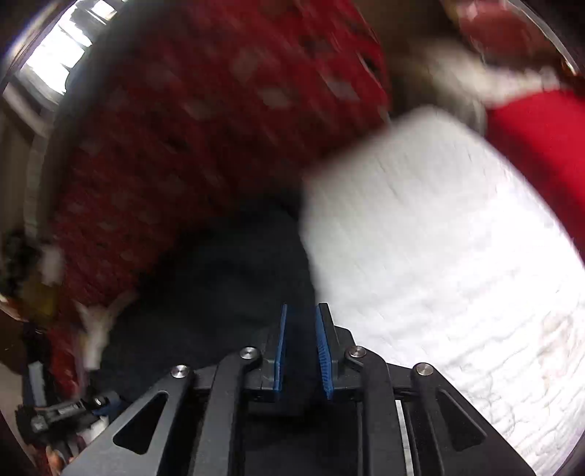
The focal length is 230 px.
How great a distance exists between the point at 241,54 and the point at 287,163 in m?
0.170

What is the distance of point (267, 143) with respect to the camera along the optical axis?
11.34 inches

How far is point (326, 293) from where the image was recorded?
0.186m

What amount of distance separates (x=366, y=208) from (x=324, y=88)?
170mm

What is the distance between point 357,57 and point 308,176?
7.16 inches

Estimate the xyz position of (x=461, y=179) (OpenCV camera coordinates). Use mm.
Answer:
(164, -65, 169)

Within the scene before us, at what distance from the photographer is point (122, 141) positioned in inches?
9.31

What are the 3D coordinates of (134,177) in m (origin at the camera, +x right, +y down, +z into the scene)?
(-0.251, -0.110, 0.287)

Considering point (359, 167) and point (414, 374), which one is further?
point (359, 167)

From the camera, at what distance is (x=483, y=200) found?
147 mm

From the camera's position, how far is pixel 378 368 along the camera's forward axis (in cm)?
6.4

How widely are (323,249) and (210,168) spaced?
211mm

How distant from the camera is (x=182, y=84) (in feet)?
0.668

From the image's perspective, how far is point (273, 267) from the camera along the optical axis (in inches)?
8.58

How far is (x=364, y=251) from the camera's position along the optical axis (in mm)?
188

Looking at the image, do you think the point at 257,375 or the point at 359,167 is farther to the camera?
the point at 359,167

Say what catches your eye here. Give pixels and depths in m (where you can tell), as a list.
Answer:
- white bedding (439,256): 0.151 m
- plain red cloth (541,147)
- dark garment (234,278)

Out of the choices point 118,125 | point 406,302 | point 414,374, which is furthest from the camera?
point 118,125
